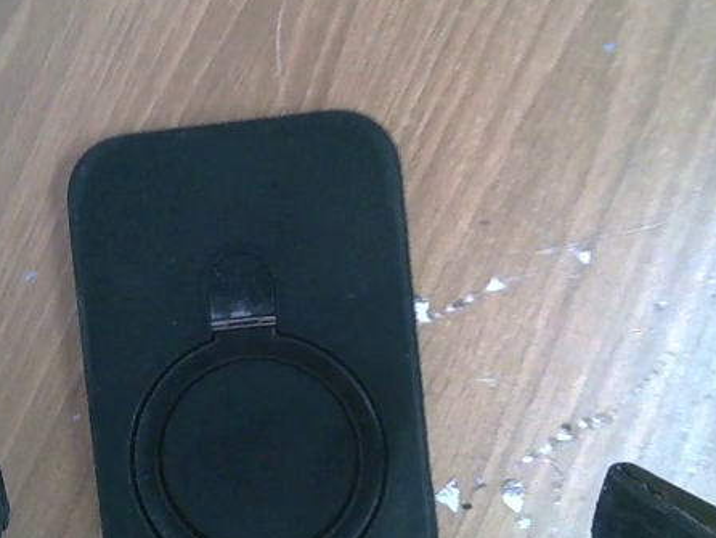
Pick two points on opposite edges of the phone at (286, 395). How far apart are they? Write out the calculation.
Actual size ≈ 7.4 cm
Edge pixels: (90, 415), (419, 382)
Size in pixels = √((419 - 90)² + (415 - 382)²) = 331 px
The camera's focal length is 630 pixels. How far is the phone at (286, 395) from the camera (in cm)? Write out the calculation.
Distance from the camera = focal length · actual size / size in pixels = 630 · 7.4 / 331 = 14.1 cm
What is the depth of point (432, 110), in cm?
14.8
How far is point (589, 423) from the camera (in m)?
0.147
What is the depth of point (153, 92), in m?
0.151
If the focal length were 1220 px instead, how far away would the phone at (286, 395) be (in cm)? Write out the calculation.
Distance from the camera = focal length · actual size / size in pixels = 1220 · 7.4 / 331 = 27.3 cm
